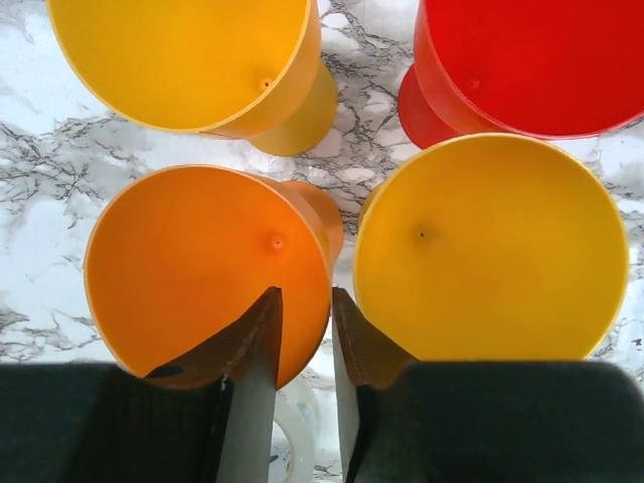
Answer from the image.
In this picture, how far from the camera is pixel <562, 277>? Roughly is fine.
14 cm
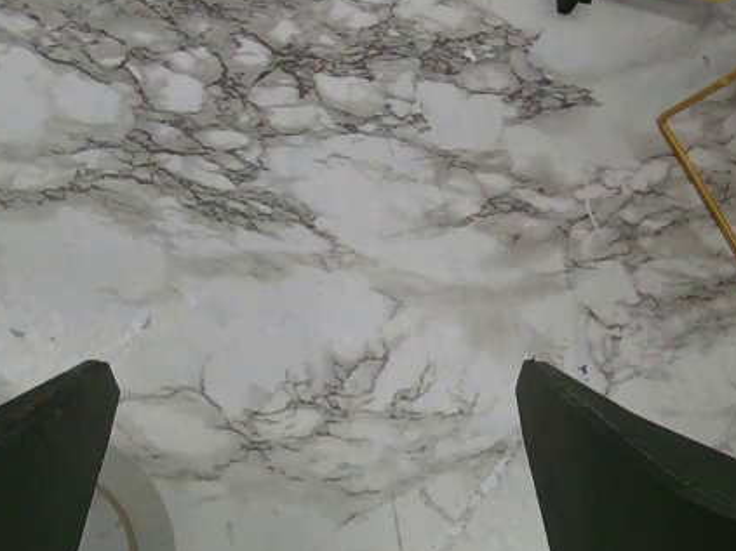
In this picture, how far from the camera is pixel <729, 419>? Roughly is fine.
42 cm
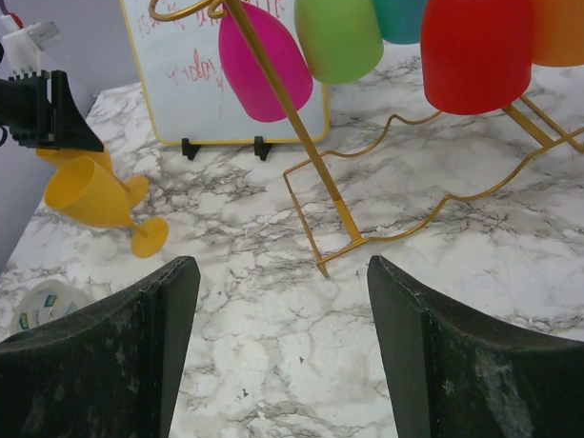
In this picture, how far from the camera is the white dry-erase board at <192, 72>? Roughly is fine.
61 cm
